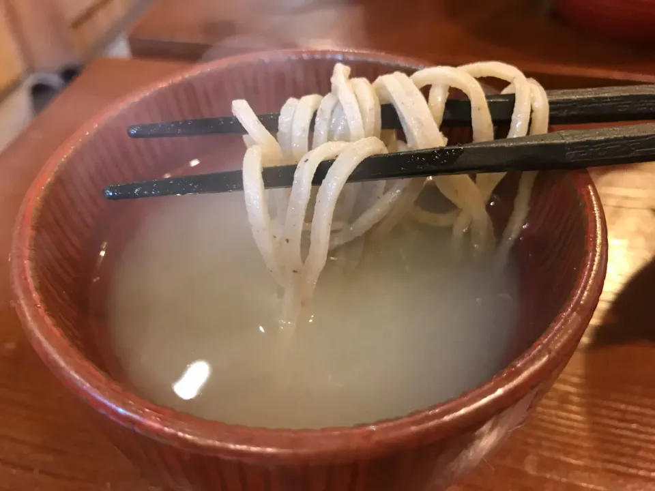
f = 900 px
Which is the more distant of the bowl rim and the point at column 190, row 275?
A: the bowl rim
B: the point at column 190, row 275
B
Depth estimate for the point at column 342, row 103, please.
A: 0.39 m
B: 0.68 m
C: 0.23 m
C
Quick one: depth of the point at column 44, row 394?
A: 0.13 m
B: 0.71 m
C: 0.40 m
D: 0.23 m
D
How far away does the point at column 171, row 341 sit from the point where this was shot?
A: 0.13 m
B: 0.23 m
B
